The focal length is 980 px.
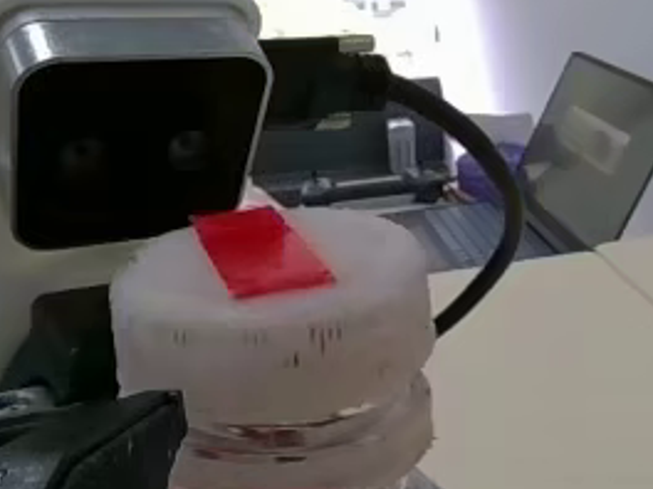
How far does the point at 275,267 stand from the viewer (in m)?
0.129

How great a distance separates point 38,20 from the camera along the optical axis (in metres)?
0.152

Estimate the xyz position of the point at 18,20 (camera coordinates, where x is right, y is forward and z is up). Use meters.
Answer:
(-0.045, 0.151, 0.033)

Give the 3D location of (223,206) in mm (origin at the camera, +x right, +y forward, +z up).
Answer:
(-17, 172, 6)

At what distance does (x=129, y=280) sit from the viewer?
0.134 m

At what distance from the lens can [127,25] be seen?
15.5cm

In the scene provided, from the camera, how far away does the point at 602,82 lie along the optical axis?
0.960 metres

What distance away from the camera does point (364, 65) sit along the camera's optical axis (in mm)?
177

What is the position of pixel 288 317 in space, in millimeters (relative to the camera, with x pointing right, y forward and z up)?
(-4, 116, -9)

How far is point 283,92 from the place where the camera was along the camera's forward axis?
0.558 ft

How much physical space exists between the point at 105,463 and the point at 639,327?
56.4 centimetres

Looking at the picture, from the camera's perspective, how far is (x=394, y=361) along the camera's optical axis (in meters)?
0.122

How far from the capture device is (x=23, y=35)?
149mm

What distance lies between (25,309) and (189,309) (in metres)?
0.064

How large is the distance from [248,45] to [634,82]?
2.745 ft
